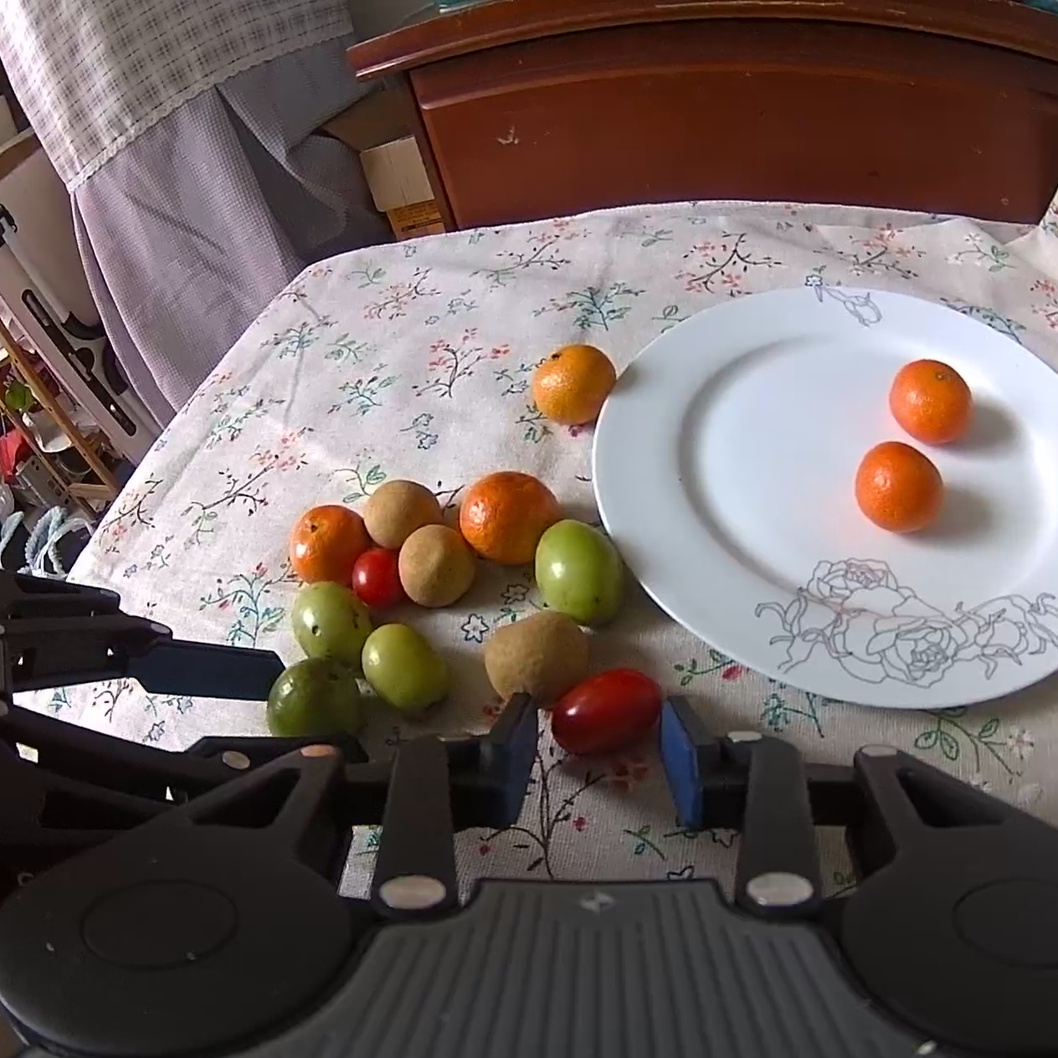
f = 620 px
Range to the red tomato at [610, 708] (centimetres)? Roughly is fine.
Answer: The distance from the camera to the red tomato at [610, 708] is 16 cm.
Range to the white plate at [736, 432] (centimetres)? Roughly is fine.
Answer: The distance from the camera to the white plate at [736, 432] is 23 cm.
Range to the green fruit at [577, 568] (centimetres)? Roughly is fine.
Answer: The distance from the camera to the green fruit at [577, 568] is 18 cm.
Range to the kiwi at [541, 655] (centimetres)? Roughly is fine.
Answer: The distance from the camera to the kiwi at [541, 655] is 17 cm.
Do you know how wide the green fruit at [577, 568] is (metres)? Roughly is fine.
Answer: For the green fruit at [577, 568], the width is 0.03 m.
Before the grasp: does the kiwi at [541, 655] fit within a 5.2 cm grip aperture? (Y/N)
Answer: Y.
